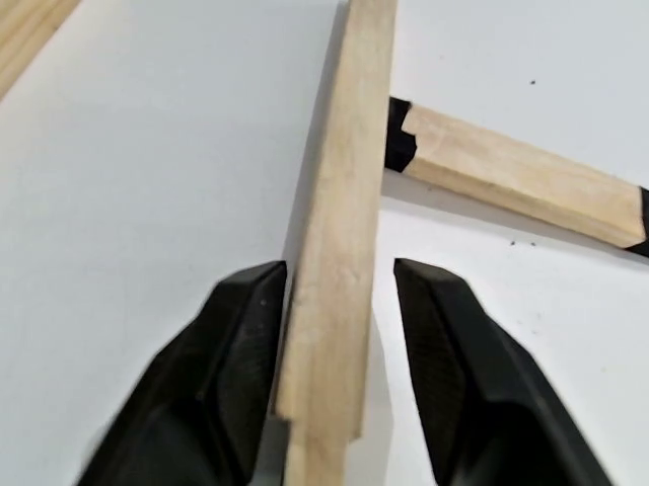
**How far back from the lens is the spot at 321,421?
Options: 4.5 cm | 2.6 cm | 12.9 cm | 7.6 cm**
7.6 cm

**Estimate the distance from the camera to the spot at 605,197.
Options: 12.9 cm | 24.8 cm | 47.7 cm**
12.9 cm

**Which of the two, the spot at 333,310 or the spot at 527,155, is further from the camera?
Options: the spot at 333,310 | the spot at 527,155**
the spot at 527,155

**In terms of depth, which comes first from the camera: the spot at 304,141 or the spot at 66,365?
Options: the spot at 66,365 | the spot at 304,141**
the spot at 66,365

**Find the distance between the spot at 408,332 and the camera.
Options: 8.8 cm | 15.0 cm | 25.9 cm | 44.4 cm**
8.8 cm

